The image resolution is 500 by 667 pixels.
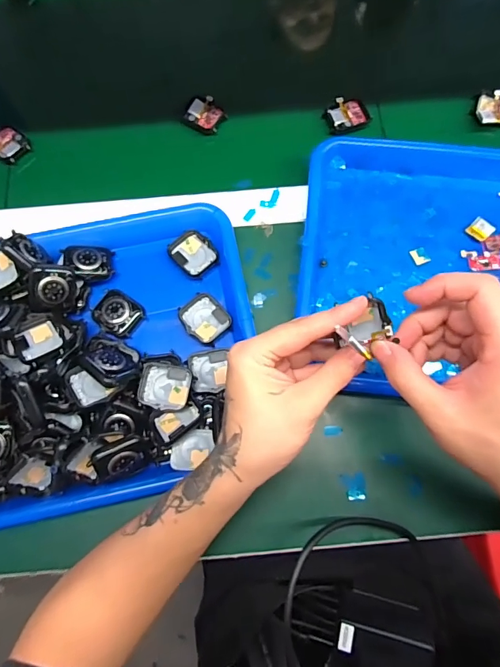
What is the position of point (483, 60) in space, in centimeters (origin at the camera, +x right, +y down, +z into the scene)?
(69.9, -82.0, 123.1)

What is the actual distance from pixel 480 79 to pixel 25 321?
149.3 cm

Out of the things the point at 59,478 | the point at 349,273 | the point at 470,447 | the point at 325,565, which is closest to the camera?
the point at 470,447

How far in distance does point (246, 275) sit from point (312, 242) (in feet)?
0.232

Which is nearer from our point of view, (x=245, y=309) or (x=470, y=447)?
(x=470, y=447)

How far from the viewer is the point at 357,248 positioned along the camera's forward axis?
402 millimetres

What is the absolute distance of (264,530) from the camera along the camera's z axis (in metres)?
0.345

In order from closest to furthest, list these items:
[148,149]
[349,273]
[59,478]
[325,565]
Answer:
[59,478] → [349,273] → [325,565] → [148,149]

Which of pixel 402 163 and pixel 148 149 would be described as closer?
pixel 402 163

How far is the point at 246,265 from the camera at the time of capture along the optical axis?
0.407 meters

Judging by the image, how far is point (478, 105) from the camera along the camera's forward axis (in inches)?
17.74

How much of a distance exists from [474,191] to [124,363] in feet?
1.246

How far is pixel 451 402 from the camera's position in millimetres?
241

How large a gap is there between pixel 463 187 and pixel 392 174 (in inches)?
2.86

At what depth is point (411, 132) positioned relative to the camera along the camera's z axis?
454 mm

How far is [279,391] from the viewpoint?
0.259 m

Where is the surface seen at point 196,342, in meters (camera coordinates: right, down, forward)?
(-0.049, 0.008, 0.377)

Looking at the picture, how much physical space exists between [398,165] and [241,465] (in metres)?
0.339

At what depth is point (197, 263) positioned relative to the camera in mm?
398

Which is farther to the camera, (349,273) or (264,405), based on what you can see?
(349,273)

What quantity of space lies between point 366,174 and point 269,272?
5.68 inches

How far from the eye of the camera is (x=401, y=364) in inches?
10.17

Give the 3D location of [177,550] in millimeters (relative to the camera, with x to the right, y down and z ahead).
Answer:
(-49, 148, 279)
